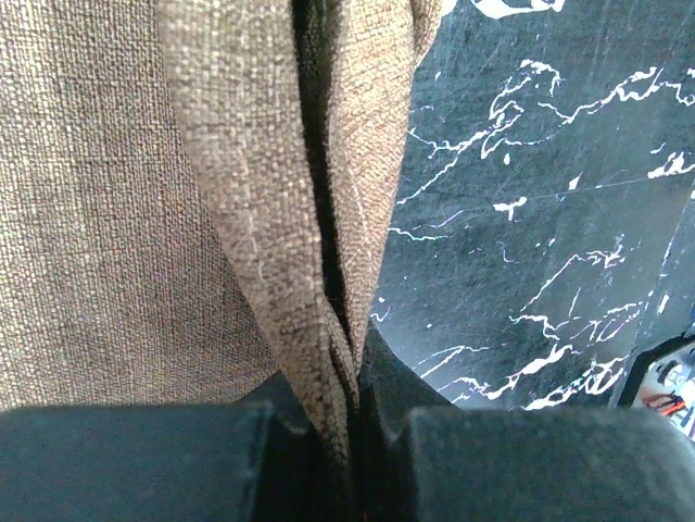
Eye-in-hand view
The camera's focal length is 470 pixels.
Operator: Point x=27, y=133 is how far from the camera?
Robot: 9.0 cm
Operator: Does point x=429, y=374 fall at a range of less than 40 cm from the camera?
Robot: yep
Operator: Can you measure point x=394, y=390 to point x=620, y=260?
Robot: 19.8 cm
